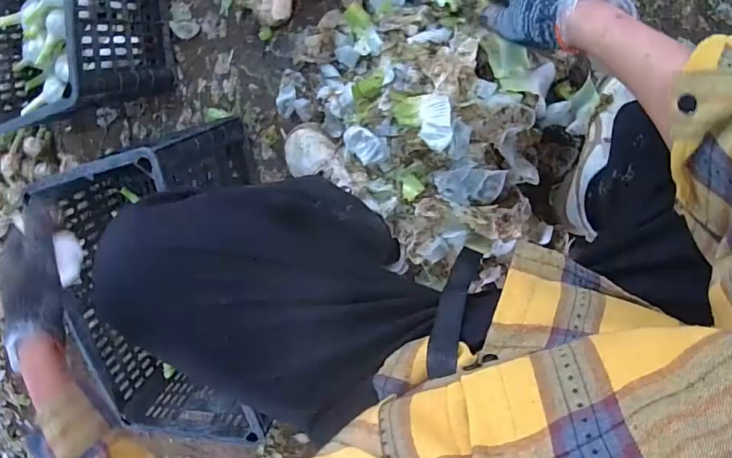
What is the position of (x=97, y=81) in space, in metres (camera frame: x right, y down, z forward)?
(-0.354, -0.194, 0.531)

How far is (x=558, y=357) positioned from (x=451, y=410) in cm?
6.9

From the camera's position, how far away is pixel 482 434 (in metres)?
0.231

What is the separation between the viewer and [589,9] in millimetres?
280

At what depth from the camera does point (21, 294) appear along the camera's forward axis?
1.016 feet

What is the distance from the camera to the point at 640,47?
0.835 feet

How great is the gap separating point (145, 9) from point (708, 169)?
0.746 metres

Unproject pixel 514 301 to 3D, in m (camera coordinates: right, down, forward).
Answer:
(0.114, 0.056, 0.354)

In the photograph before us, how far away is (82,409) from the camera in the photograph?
30.9 cm

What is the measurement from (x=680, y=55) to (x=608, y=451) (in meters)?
0.245

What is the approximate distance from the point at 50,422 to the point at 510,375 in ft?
1.115

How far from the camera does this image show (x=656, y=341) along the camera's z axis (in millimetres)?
208

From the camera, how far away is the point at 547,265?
1.277ft

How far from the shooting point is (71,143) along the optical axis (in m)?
0.790

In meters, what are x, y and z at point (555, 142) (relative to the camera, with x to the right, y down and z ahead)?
(0.263, -0.122, 0.620)

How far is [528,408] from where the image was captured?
23.3 cm
